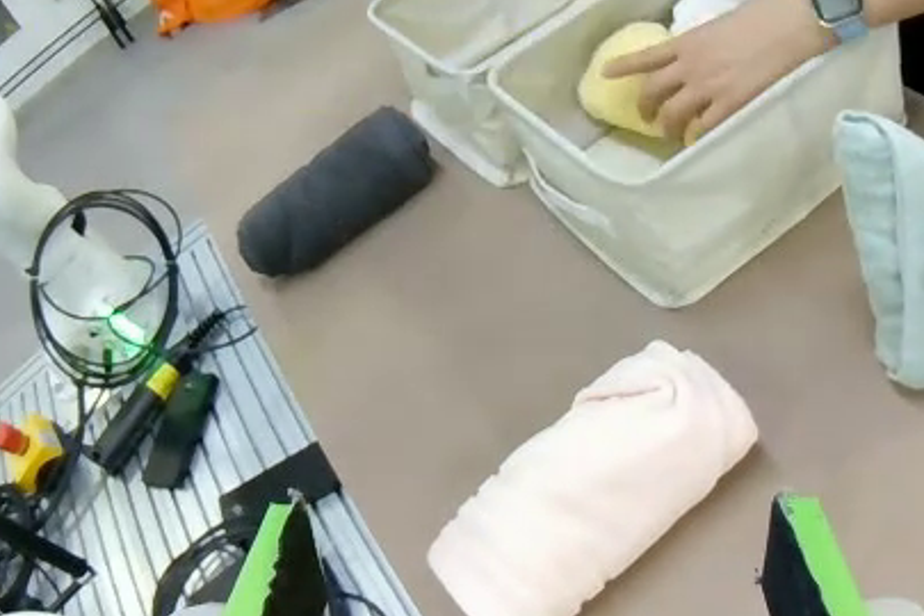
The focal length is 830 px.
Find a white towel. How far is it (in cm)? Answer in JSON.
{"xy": [649, 439], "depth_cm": 48.2}
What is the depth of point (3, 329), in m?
2.60
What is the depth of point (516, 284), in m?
0.70
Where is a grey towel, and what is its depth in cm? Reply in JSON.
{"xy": [375, 165], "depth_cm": 77.1}
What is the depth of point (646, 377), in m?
0.51
